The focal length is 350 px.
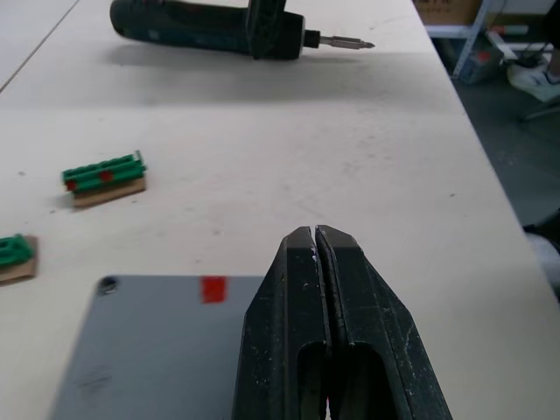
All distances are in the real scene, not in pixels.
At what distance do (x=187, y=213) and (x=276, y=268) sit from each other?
0.499 feet

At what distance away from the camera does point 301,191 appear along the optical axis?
227 mm

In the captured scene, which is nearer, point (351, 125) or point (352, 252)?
point (352, 252)

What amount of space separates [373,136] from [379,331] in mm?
221

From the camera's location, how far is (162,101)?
28.1 centimetres

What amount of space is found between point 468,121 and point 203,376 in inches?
10.79

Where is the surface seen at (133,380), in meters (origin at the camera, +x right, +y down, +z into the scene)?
(-0.046, 0.054, 0.107)

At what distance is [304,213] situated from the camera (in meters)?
0.216

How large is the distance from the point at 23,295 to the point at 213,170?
129 mm

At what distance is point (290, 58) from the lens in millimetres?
316

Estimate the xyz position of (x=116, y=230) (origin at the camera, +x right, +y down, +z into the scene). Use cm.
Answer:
(-9.9, 1.3, 20.7)

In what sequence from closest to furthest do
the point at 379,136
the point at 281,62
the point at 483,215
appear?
the point at 483,215 → the point at 379,136 → the point at 281,62

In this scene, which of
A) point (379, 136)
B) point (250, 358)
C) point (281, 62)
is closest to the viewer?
point (250, 358)

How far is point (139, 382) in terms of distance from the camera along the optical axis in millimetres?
106

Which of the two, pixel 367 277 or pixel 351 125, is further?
pixel 351 125

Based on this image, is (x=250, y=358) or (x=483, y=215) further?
(x=483, y=215)

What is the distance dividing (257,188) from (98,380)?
14.5 centimetres

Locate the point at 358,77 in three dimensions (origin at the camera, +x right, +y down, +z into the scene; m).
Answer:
(0.069, -0.118, 0.308)

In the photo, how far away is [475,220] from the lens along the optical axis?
215 mm

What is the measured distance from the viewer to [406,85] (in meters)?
0.305

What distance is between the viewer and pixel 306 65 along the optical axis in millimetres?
316

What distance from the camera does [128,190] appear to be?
0.221m

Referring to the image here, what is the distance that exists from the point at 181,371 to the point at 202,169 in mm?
153
